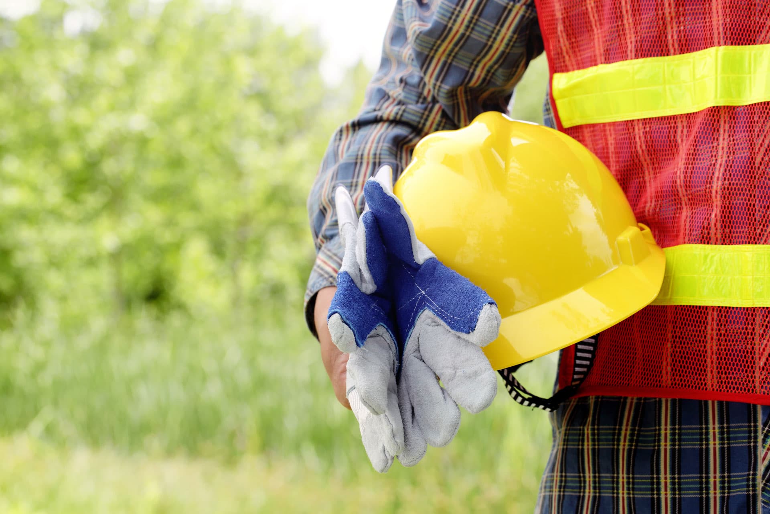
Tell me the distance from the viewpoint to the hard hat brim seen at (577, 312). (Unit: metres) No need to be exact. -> About 0.94 m.
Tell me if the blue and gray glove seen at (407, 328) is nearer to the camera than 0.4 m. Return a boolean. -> False
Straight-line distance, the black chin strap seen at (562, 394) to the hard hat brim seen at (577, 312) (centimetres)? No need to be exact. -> About 12 cm.
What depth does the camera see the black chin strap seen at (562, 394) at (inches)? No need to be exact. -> About 41 in.
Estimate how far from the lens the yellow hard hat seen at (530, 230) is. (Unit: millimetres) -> About 957 mm.
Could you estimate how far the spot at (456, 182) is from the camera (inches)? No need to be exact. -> About 38 in.
